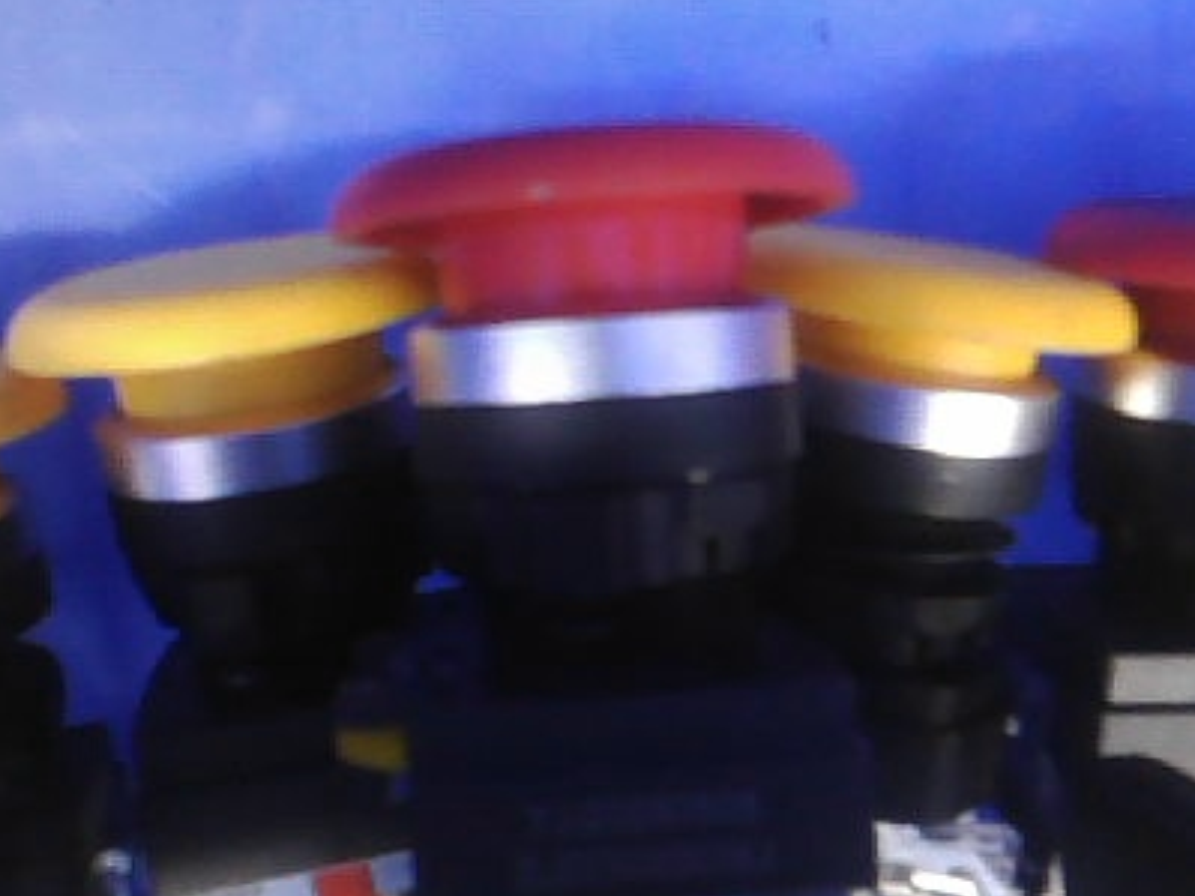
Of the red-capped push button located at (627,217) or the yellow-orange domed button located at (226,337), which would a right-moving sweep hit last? the red-capped push button
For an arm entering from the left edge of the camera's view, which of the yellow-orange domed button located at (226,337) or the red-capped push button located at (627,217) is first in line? the yellow-orange domed button
